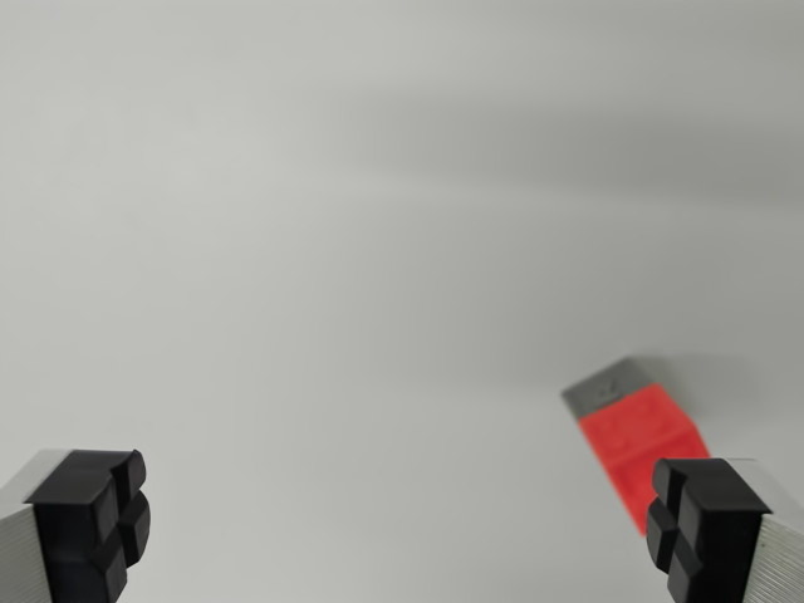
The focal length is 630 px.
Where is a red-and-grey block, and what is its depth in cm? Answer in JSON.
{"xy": [635, 427], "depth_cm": 37.1}
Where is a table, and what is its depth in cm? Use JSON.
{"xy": [314, 251], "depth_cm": 43.0}
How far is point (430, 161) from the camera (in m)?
0.414
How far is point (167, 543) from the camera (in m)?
0.492
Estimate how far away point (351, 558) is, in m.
0.496
